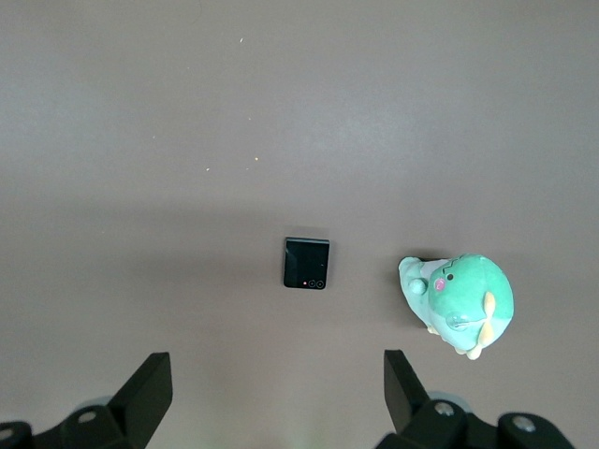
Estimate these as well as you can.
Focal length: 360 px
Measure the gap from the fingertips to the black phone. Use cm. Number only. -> 43.0
